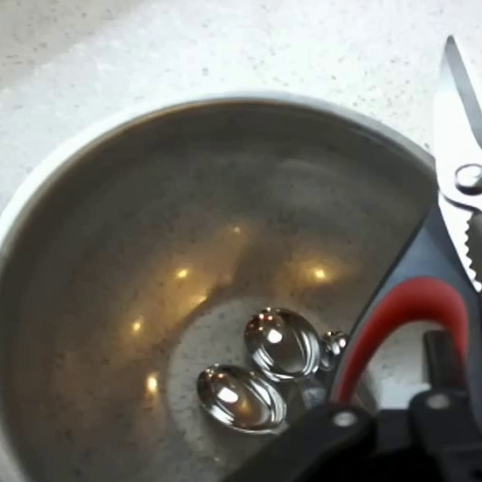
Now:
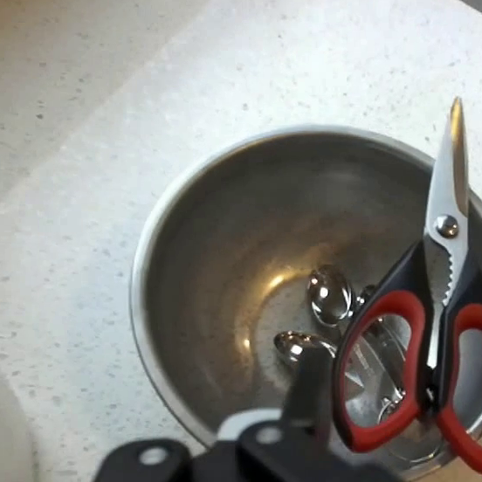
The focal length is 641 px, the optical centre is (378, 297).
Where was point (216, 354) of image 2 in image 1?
[109, 386]
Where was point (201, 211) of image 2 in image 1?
[113, 185]
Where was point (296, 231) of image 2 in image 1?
[246, 233]
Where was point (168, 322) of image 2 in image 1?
[39, 335]
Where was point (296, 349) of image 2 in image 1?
[227, 395]
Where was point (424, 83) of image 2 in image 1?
[429, 80]
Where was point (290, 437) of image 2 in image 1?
on the gripper
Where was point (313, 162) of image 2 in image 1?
[280, 144]
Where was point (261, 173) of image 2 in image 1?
[207, 147]
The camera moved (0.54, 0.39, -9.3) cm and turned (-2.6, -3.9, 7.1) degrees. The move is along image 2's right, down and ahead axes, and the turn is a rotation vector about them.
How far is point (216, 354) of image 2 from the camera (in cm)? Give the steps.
In image 1: (109, 386)
Lens distortion: small
Without the rotation = (109, 386) rotated by (2.6, 3.9, -7.1) degrees = (171, 384)
Shift in x = 171 - 216 = -45 px
Pixels from centre = 171 - 378 = -207 px
Depth = (focal length × move right - pixels from centre × move ahead) / shift = (641 × 0.54 - (-207) × (-9.3)) / (-45) = (346.14 - 1925.1) / (-45) = -1578.96 / (-45) = 35.1 cm
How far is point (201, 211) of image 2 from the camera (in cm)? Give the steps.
In image 1: (113, 185)
Lens distortion: small
Without the rotation = (113, 185) rotated by (2.6, 3.9, -7.1) degrees = (148, 189)
Shift in x = 148 - 201 = -53 px
Pixels from centre = 148 - 378 = -230 px
Depth = (focal length × move right - pixels from centre × move ahead) / shift = (641 × 0.54 - (-230) × (-9.3)) / (-53) = (346.14 - 2139) / (-53) = -1792.86 / (-53) = 33.8 cm
